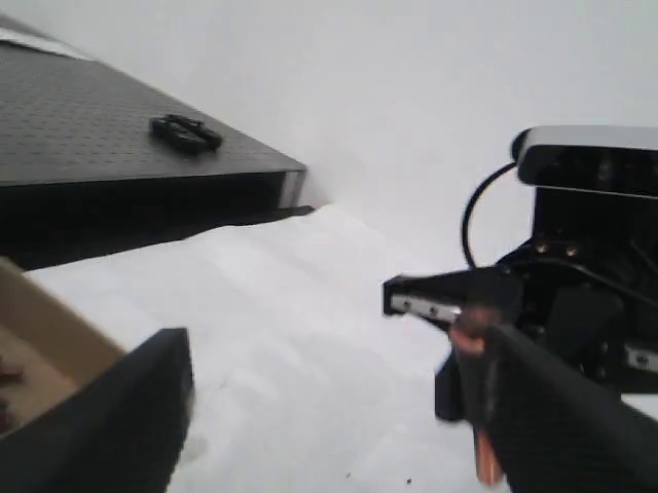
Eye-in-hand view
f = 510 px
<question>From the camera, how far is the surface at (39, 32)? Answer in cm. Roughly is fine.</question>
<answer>89</answer>
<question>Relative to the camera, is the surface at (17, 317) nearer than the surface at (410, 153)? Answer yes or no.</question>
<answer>yes</answer>
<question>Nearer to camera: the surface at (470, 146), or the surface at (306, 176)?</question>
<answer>surface at (470, 146)</answer>
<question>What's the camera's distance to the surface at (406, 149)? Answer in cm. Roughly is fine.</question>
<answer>82</answer>
